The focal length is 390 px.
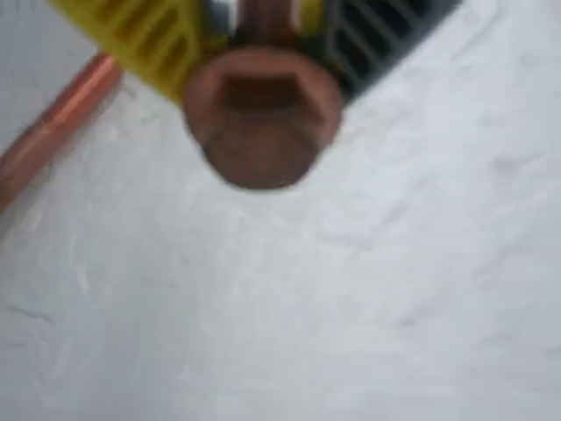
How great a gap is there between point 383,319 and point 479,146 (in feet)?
0.379

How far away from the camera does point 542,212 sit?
0.733ft

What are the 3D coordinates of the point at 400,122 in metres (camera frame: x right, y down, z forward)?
(0.070, -0.050, 0.230)

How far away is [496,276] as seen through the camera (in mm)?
229

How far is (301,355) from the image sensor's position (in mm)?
249

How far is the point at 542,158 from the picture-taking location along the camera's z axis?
0.221 metres

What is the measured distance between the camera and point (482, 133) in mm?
225

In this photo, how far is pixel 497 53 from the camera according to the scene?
0.219 m

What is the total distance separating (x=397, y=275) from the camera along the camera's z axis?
23.7 centimetres

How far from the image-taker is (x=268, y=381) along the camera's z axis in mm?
253

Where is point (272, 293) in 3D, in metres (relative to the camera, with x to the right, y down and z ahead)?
(-0.005, 0.053, 0.249)

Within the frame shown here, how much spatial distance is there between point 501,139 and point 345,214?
0.096m

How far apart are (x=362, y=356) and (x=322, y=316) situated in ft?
0.113

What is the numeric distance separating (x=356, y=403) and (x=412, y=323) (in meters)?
0.062

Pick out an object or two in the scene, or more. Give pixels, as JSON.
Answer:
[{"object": "bolt", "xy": [260, 119]}]
